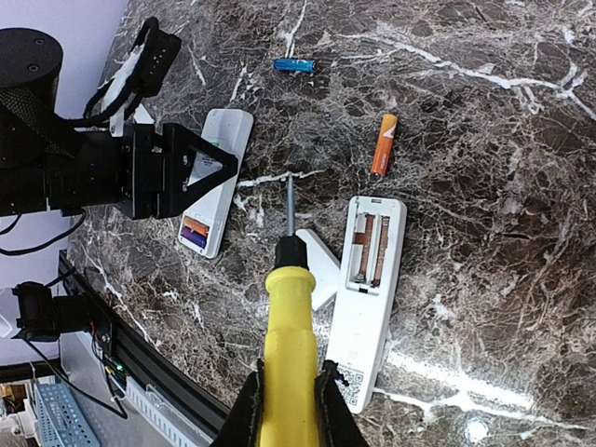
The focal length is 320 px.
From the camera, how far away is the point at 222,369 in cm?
28.9

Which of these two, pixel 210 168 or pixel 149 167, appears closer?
pixel 149 167

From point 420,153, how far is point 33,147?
0.242m

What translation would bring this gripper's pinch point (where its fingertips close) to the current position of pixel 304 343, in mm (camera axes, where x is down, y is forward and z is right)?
(-15, 2, 5)

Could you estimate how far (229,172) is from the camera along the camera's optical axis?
263 mm

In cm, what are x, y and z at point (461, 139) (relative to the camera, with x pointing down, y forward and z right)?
(-5.6, 18.4, 11.3)

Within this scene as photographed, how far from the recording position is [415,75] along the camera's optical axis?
0.662 ft

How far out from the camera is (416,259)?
19.9 cm

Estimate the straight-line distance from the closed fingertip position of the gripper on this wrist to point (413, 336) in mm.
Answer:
134

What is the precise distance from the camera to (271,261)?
26.2cm

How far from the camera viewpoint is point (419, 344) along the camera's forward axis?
19.3 cm

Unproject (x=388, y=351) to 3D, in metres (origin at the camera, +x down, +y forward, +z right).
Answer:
(0.089, 0.204, 0.069)

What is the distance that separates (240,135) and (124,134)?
0.339ft

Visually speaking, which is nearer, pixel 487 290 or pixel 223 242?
pixel 487 290

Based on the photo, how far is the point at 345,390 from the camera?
197mm

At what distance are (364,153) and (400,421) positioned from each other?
7.83 inches

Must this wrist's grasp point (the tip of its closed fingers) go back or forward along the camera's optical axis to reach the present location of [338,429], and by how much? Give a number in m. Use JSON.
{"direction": "back", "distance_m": 0.033}

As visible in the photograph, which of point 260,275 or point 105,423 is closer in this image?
point 260,275

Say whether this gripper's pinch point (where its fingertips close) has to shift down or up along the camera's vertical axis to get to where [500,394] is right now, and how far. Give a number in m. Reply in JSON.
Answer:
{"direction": "down", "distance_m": 0.060}

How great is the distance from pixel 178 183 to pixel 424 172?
16.8cm

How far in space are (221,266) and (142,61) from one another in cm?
19.1

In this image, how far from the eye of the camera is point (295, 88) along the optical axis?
0.258 m

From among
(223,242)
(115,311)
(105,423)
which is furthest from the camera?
(105,423)

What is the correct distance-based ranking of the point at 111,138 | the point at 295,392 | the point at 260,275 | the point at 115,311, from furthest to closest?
1. the point at 115,311
2. the point at 260,275
3. the point at 111,138
4. the point at 295,392

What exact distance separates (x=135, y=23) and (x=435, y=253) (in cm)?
60.3

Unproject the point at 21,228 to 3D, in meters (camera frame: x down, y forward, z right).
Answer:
(0.009, 0.497, -0.550)

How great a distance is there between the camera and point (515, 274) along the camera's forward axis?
0.531ft
